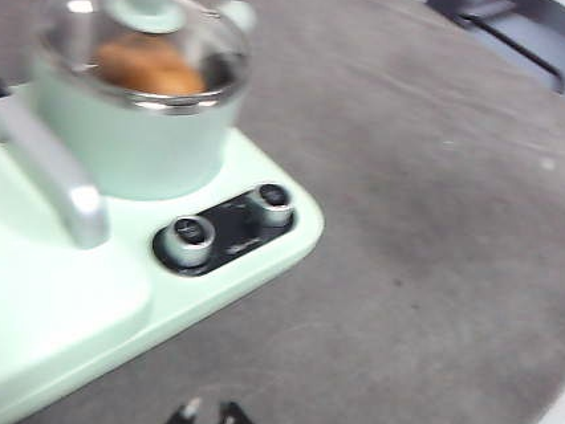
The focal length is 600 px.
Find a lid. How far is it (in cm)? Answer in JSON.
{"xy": [155, 27], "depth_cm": 40.9}
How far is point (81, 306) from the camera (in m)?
0.348
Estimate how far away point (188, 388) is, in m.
0.427
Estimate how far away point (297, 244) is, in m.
0.464
